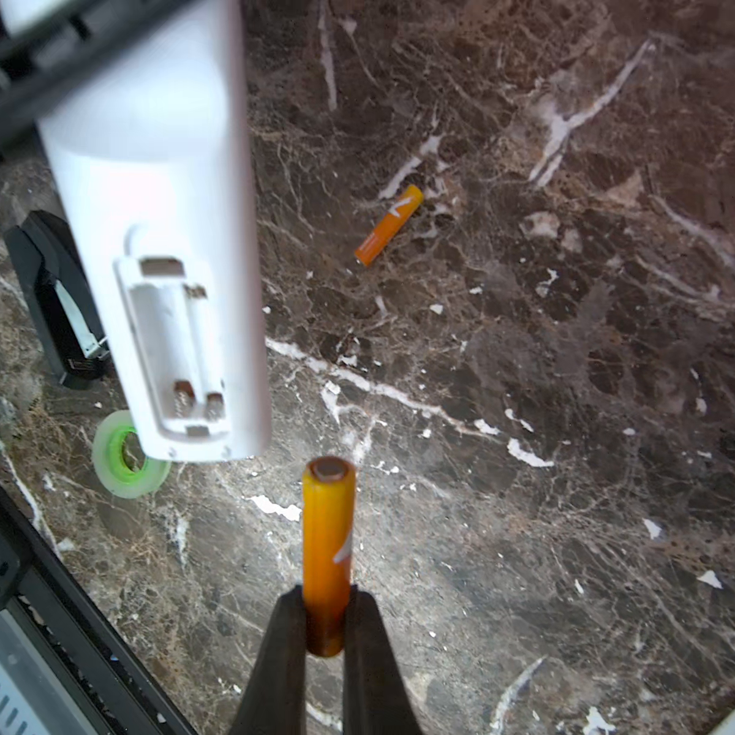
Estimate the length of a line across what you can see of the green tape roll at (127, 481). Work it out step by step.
Physical size ≈ 5.1 cm
Edges: (98, 426), (151, 492)
Apparent size = √((151 - 98)² + (492 - 426)²) = 85 px
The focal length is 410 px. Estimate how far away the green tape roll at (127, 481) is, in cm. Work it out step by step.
Depth = focal length · physical size / apparent size = 410 · 5.1 / 85 = 24.6 cm
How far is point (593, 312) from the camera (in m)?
0.190
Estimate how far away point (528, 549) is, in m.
0.199
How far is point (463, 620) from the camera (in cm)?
20.8
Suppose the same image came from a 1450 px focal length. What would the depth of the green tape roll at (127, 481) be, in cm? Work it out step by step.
Depth = focal length · physical size / apparent size = 1450 · 5.1 / 85 = 87.0 cm
